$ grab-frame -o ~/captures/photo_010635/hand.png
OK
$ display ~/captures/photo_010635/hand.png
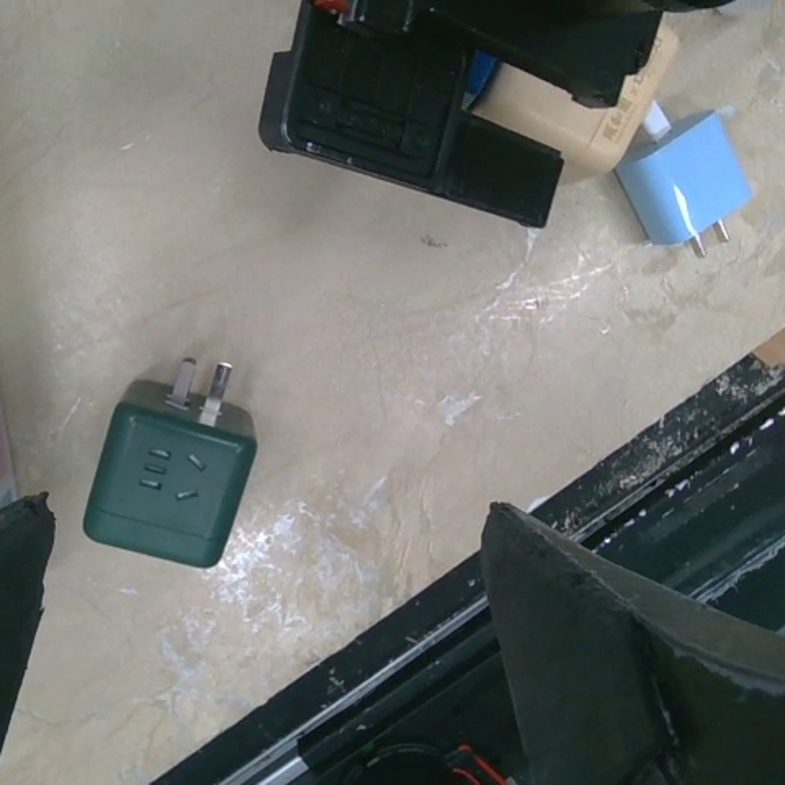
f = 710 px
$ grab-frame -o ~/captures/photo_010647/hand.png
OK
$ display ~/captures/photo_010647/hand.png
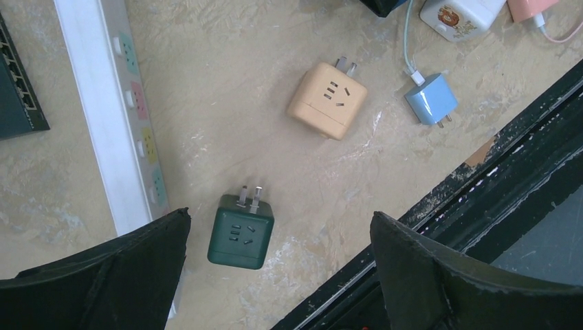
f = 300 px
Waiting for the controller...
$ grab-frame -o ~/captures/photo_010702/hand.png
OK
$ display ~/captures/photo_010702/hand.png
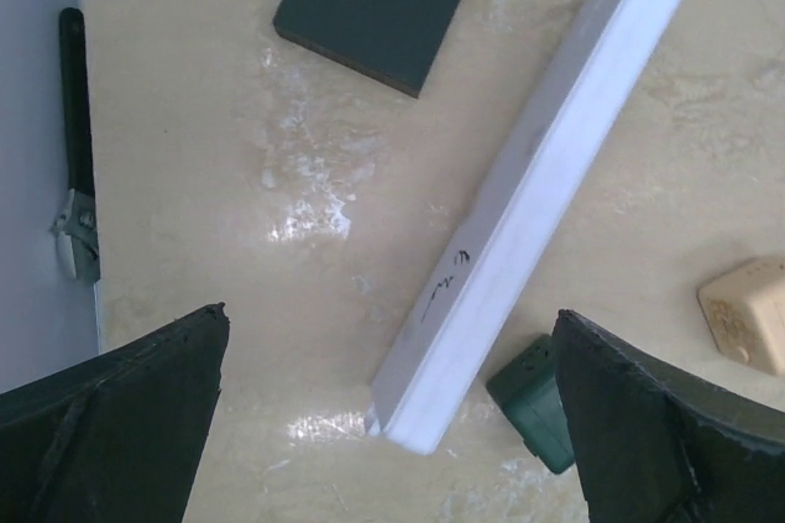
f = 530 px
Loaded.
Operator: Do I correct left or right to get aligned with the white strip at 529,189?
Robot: Right
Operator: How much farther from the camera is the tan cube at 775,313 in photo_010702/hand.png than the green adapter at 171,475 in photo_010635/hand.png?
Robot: 53 mm
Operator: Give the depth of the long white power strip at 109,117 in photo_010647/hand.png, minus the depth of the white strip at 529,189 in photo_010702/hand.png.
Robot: -56 mm
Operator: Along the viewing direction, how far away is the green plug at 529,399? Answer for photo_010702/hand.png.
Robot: About 308 mm
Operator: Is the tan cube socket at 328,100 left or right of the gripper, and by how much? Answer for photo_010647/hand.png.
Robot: Right: 38 mm
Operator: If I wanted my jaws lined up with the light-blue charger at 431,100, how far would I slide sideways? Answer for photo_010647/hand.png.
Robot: Right: 158 mm
